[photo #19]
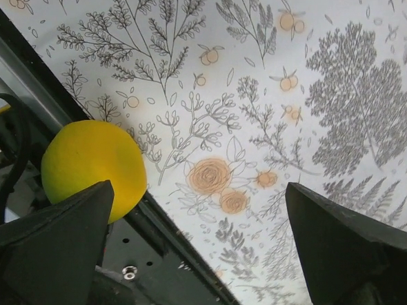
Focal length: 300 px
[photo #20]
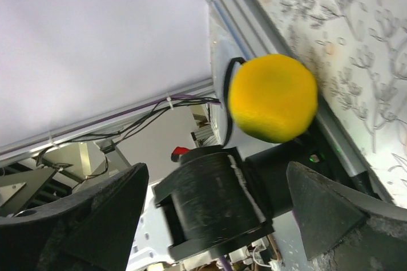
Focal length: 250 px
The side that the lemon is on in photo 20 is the right.
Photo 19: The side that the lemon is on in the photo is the left.
